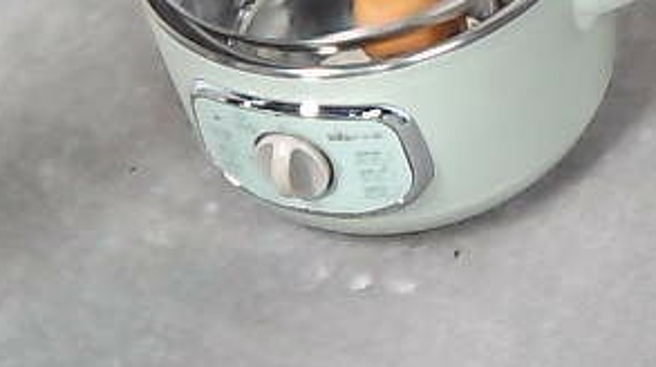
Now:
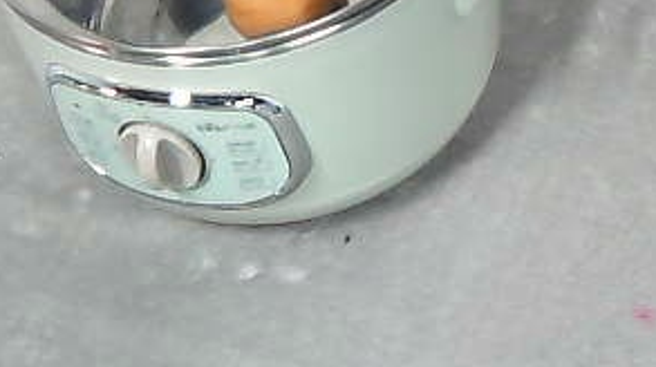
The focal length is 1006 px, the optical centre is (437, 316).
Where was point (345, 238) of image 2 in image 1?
[455, 252]
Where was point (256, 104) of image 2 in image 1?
[383, 114]
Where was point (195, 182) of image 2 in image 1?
[324, 190]
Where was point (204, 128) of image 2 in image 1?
[335, 138]
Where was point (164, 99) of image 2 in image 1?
[296, 111]
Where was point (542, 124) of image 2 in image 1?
[653, 146]
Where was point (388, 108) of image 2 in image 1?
[502, 125]
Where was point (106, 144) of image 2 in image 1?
[242, 154]
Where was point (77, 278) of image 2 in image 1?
[201, 284]
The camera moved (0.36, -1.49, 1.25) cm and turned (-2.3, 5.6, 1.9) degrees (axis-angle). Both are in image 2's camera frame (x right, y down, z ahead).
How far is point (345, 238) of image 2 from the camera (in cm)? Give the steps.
In image 1: (455, 252)
Lens distortion: small
Corrected for the turn = (455, 252) rotated by (2.3, -5.6, -1.9) degrees = (354, 212)
Disparity in y = 212 - 238 = -26 px
Pixels from centre = 212 - 316 = -104 px
Depth = (focal length * move down - pixels from centre * move ahead) / disparity = (1006 * (-1.49) - (-104) * 1.25) / (-26) = (-1498.94 - (-130)) / (-26) = -1368.94 / (-26) = 52.7 cm
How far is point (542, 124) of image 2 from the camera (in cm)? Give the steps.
In image 1: (653, 146)
Lens distortion: small
Corrected for the turn = (653, 146) rotated by (2.3, -5.6, -1.9) degrees = (547, 102)
Disparity in y = 102 - 124 = -22 px
Pixels from centre = 102 - 316 = -214 px
Depth = (focal length * move down - pixels from centre * move ahead) / disparity = (1006 * (-1.49) - (-214) * 1.25) / (-22) = (-1498.94 - (-267.5)) / (-22) = -1231.44 / (-22) = 56.0 cm
